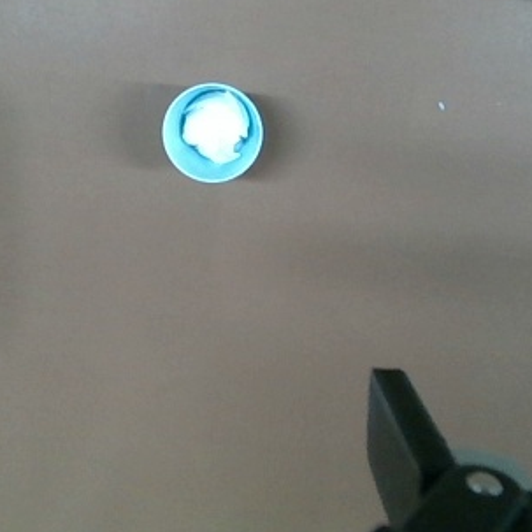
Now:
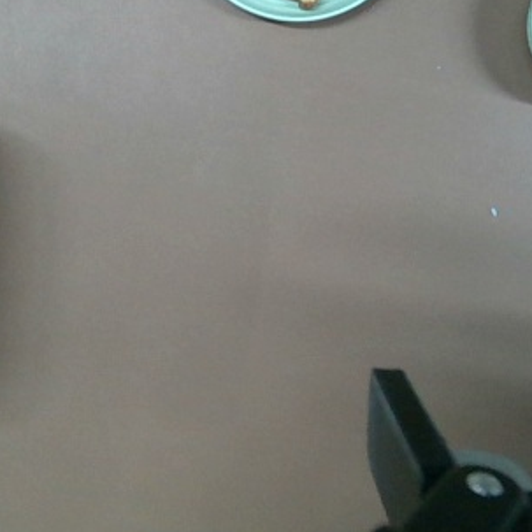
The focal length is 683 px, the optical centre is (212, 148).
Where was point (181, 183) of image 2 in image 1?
[132, 103]
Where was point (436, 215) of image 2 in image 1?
[385, 113]
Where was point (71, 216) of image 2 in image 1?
[26, 146]
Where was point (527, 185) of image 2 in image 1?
[472, 76]
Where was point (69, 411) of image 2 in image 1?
[45, 335]
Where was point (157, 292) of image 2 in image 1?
[119, 213]
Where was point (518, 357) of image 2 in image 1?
[473, 243]
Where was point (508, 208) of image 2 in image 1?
[454, 100]
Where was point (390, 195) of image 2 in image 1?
[339, 98]
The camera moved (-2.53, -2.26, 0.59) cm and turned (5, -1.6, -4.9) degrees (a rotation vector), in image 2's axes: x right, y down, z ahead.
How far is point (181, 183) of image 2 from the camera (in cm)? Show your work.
In image 1: (132, 103)
Lens distortion: small
With the camera's turn undone = (132, 103) rotated by (-5, 1.6, 4.9) degrees = (153, 157)
Parallax in x = 153 - 181 = -28 px
Pixels from centre = 153 - 212 = -59 px
Depth = (focal length * move right - pixels from centre * move ahead) / parallax = (683 * (-2.53) - (-59) * 0.59) / (-28) = (-1727.99 - (-34.81)) / (-28) = -1693.18 / (-28) = 60.5 cm
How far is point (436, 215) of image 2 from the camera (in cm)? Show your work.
In image 1: (385, 113)
Lens distortion: small
With the camera's turn undone = (385, 113) rotated by (-5, 1.6, 4.9) degrees = (405, 188)
Parallax in x = 405 - 436 = -31 px
Pixels from centre = 405 - 212 = 193 px
Depth = (focal length * move right - pixels from centre * move ahead) / parallax = (683 * (-2.53) - 193 * 0.59) / (-31) = (-1727.99 - 113.87) / (-31) = -1841.86 / (-31) = 59.4 cm
